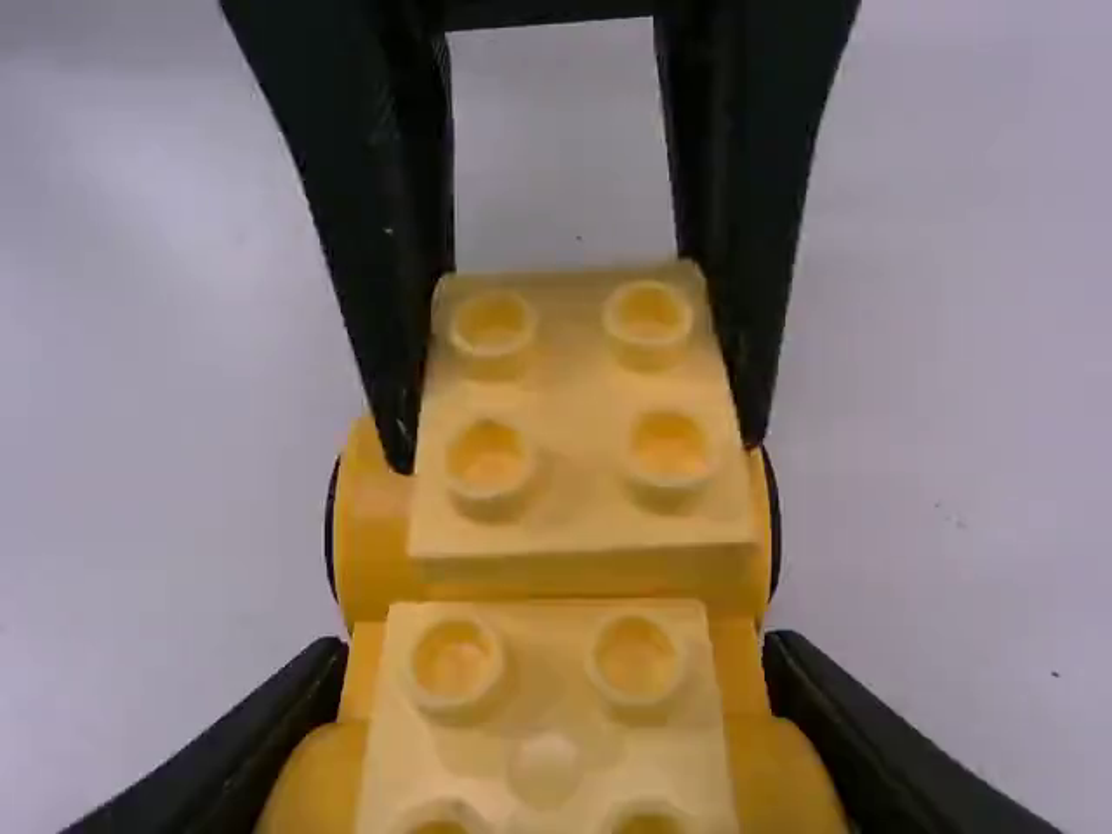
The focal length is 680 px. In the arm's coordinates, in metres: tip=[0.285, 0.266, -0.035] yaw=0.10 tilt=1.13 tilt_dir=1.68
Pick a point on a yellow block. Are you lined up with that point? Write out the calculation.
Yellow block: pixel (565, 716)
Spot straight below the gripper: (562, 674)
Error right in the image ≈ 0.001 m
Error up in the image ≈ -0.016 m
Image right, in the arm's axes = (cos(yaw), sin(yaw)) = (cos(0.10), sin(0.10)) = (0.995, 0.100)
Image up, in the arm's axes = (-sin(yaw), cos(yaw)) = (-0.100, 0.995)
Move = error right × image right + error up × image up = 0.001 × (0.995, 0.100) + (-0.016) × (-0.100, 0.995) = (0.003, -0.016) m
Goal = tip + move = (0.285, 0.266) + (0.003, -0.016) = (0.288, 0.250) m
Distance to move = √(0.003² + (-0.016)²) = 0.016 m
Lined up (within 0.02 m)? 0.016 < 0.02, so yes
